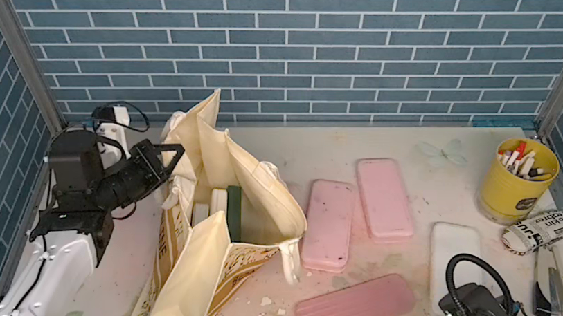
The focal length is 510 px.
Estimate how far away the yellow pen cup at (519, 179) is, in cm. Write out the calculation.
Real size ≈ 17.1 cm
Edges: (502, 219), (536, 139)
Apparent size = √((536 − 502)² + (219 − 139)²) = 87 px
Depth = focal length × real size / apparent size = 510 × 17.1 / 87 = 100.2 cm
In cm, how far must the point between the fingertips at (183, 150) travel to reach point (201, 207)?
16.7
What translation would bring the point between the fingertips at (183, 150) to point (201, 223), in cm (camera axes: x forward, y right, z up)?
-12.9, 5.1, -10.7
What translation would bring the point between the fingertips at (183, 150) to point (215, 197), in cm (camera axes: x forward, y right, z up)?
15.0, 3.4, -8.5
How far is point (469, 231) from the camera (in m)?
1.02
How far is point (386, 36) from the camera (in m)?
1.08
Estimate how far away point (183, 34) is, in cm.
107.9
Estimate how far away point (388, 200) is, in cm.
107.3
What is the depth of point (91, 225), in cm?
62.8
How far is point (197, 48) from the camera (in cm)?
110.5
